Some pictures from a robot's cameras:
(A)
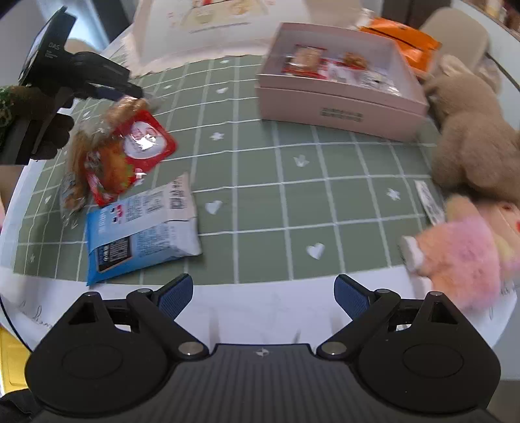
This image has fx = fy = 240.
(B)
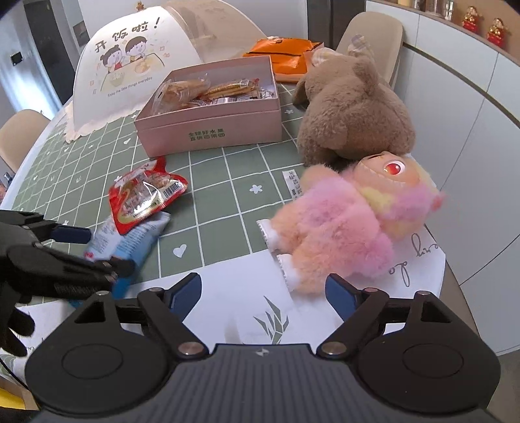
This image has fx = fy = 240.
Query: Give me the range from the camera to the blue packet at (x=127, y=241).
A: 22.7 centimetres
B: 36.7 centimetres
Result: A: 22.7 centimetres
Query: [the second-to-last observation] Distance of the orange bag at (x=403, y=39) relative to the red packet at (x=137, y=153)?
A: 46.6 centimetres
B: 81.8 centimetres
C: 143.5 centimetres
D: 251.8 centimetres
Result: A: 46.6 centimetres
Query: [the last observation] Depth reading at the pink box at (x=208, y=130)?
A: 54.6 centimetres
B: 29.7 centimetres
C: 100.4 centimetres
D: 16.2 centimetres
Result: B: 29.7 centimetres
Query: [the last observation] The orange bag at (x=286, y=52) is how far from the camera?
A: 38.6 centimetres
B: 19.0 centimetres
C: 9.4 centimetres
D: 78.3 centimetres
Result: A: 38.6 centimetres
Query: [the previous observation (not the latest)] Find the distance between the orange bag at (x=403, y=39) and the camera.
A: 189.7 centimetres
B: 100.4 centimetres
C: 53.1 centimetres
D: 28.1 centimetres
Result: D: 28.1 centimetres
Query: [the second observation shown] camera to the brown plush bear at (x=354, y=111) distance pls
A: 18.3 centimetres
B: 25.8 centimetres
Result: A: 18.3 centimetres
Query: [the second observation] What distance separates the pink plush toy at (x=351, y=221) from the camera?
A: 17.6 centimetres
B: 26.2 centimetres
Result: A: 17.6 centimetres
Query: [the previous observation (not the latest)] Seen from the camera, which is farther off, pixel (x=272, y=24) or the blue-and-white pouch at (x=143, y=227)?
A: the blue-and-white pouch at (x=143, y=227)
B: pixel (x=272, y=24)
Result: B: pixel (x=272, y=24)
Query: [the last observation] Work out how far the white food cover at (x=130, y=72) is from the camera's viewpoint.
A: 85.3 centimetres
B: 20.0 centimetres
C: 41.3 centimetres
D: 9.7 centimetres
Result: C: 41.3 centimetres
